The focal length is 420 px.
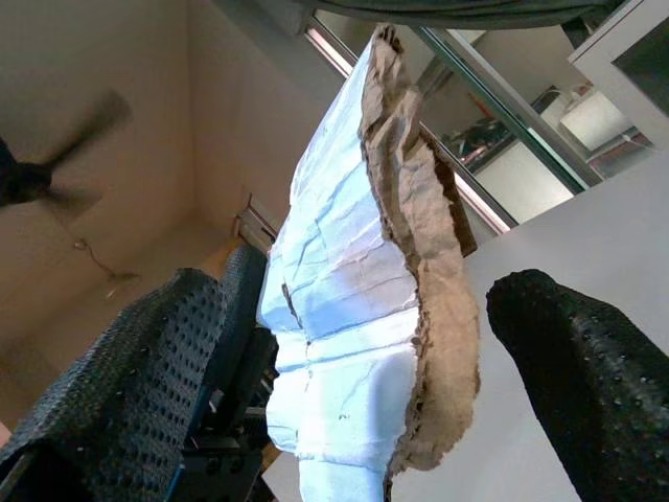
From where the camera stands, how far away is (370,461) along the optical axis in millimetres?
88

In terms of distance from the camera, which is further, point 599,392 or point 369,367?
point 369,367

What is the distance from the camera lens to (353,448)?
93mm

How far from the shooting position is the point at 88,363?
67 millimetres

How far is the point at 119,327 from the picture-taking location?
74 mm

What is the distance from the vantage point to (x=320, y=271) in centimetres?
11.8

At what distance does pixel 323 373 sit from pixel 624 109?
1.13 m

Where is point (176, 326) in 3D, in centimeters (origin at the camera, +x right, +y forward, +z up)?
(-2.9, 7.7, -1.5)

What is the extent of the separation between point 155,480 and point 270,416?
7.6 centimetres

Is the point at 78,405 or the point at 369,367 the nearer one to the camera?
the point at 78,405

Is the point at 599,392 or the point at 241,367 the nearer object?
the point at 599,392

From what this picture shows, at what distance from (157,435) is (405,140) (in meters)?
0.08

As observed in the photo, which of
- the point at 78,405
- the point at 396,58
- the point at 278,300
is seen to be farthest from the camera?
the point at 278,300

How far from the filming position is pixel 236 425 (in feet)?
0.60

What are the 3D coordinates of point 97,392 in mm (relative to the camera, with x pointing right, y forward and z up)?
(-35, 62, -22)

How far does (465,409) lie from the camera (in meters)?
0.08

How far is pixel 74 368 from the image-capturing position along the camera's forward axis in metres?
0.07

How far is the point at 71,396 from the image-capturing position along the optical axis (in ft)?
0.20

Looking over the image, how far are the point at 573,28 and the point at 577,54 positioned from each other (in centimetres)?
31.6

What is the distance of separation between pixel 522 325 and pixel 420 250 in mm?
26

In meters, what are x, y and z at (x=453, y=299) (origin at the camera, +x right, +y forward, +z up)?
(0.024, 0.085, -0.011)

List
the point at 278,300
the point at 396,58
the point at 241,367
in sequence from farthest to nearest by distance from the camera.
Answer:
the point at 241,367 → the point at 278,300 → the point at 396,58

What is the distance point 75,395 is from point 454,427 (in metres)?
0.06
